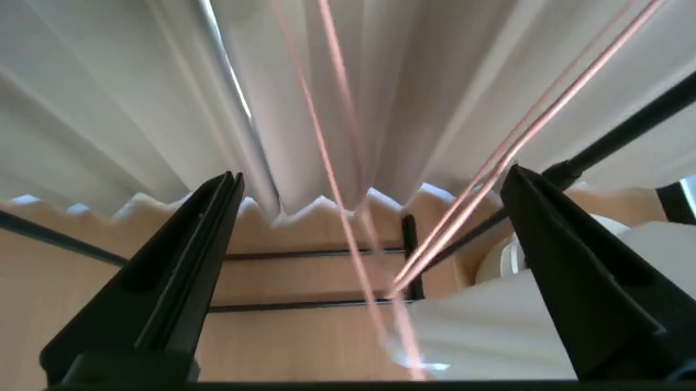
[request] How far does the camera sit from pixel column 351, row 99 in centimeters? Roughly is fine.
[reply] 74 centimeters.
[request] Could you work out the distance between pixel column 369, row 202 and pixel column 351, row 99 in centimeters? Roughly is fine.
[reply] It comes to 63 centimeters.
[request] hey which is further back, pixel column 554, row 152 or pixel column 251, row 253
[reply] Pixel column 251, row 253, it's more distant.
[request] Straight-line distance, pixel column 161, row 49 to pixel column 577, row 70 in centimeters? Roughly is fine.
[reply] 75 centimeters
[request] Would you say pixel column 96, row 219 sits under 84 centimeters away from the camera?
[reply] no
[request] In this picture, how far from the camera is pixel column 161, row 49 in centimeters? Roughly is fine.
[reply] Estimated at 57 centimeters.
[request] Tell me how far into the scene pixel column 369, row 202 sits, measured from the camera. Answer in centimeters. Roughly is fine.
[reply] The depth is 133 centimeters.
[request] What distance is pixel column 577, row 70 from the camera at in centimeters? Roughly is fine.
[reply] I'd estimate 70 centimeters.
